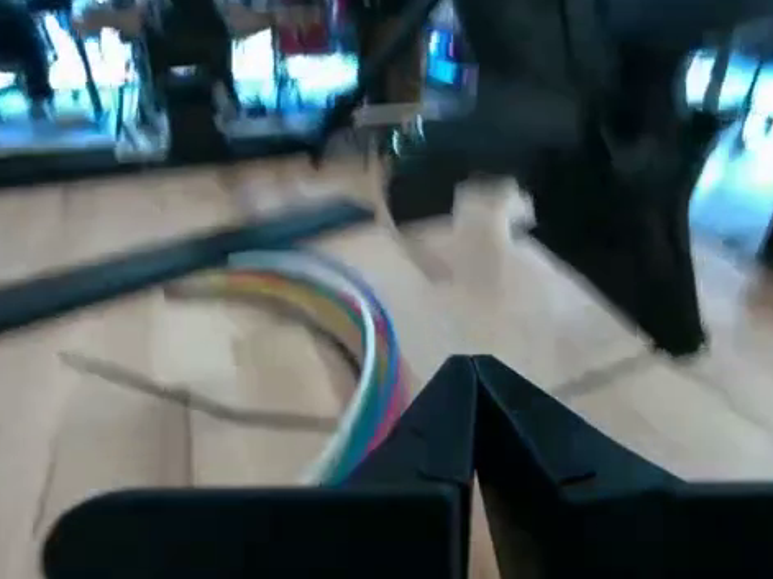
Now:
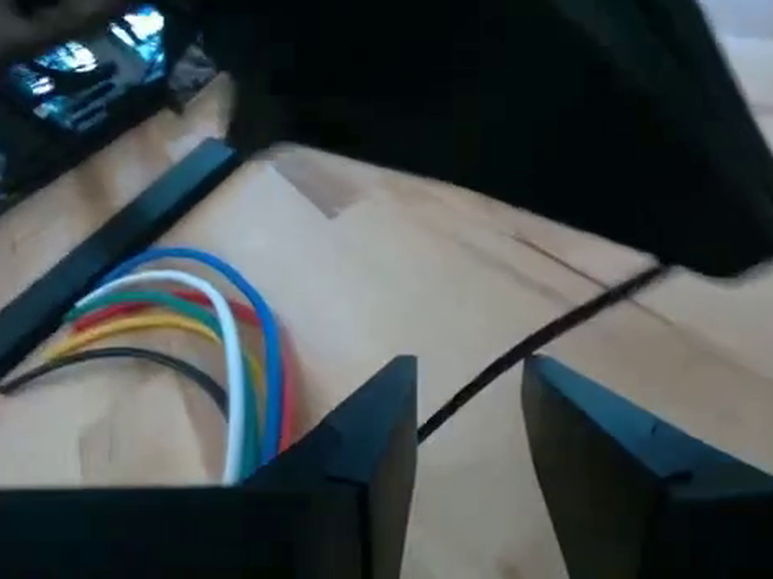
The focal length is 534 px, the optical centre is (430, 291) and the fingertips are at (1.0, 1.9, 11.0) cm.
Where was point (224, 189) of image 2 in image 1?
[346, 232]
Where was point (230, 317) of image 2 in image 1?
[370, 318]
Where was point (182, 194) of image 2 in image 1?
[317, 225]
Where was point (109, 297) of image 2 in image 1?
[260, 265]
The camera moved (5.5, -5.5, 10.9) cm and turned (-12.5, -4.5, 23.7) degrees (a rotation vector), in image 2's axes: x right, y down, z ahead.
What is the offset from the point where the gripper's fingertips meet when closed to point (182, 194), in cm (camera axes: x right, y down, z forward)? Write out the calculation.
Match in image 1: (317, 225)
Lens distortion: small
With the camera's turn undone = (317, 225) rotated by (12.5, 4.5, -23.7) degrees = (314, 152)
Parallax in x = 314 - 182 = 132 px
Pixels from centre = 314 - 430 = -116 px
Depth = (focal length * move right - pixels from centre * move ahead) / parallax = (534 * 5.5 - (-116) * 10.9) / 132 = (2937 - (-1264.4)) / 132 = 4201.4 / 132 = 31.8 cm
Right of the camera = (x - centre x) * depth / focal length = (182 - 430) * 31.8 / 534 = -14.8 cm
Down from the camera = (y - centre y) * depth / focal length = (194 - 291) * 31.8 / 534 = -5.8 cm
Offset = (right, down, depth) - fingertips = (-14.8, -5.8, 31.8) - (1.0, 1.9, 11.0) = (-15.8, -7.7, 20.8) cm
Between the fingers? no
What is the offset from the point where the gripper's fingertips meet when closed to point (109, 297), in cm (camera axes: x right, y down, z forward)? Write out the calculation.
Match in image 1: (260, 265)
Lens distortion: small
With the camera's turn undone = (260, 265) rotated by (12.5, 4.5, -23.7) degrees = (281, 214)
Parallax in x = 281 - 109 = 172 px
Pixels from centre = 281 - 430 = -149 px
Depth = (focal length * move right - pixels from centre * move ahead) / parallax = (534 * 5.5 - (-149) * 10.9) / 172 = (2937 - (-1624.1)) / 172 = 4561.1 / 172 = 26.5 cm
Right of the camera: about -16.1 cm
Down from the camera: about 0.3 cm
Offset = (right, down, depth) - fingertips = (-16.1, 0.3, 26.5) - (1.0, 1.9, 11.0) = (-17.1, -1.6, 15.5) cm
Between the fingers? no
